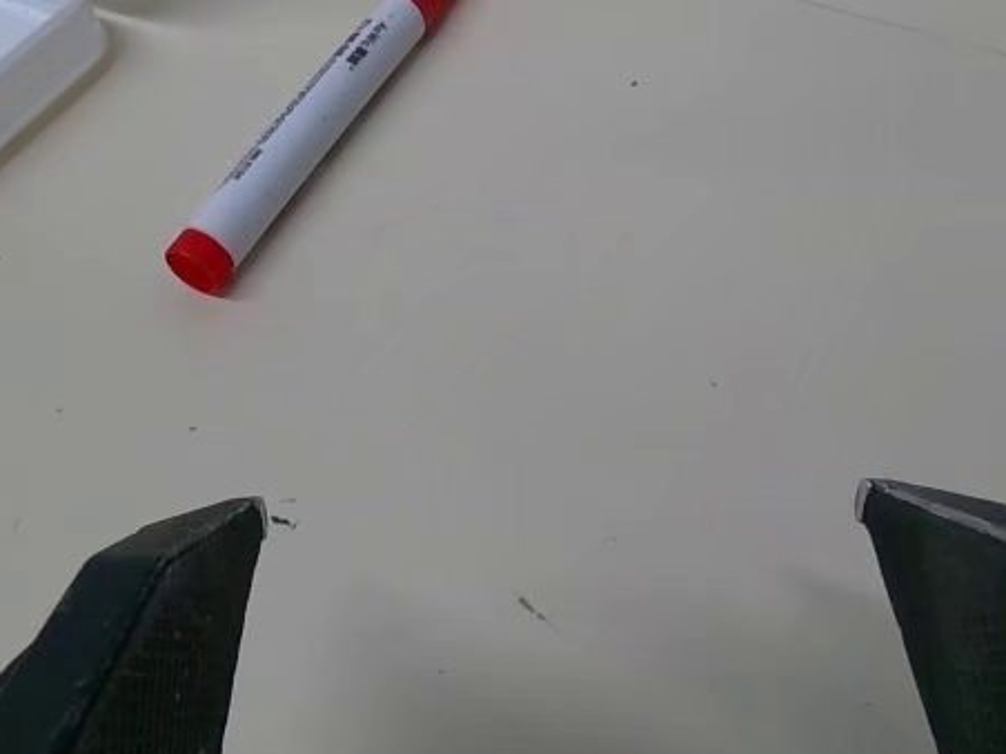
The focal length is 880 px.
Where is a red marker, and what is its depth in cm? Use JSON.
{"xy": [314, 114], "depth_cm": 19.8}
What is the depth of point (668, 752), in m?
0.12
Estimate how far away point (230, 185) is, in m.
0.18
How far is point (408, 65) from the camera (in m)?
0.22
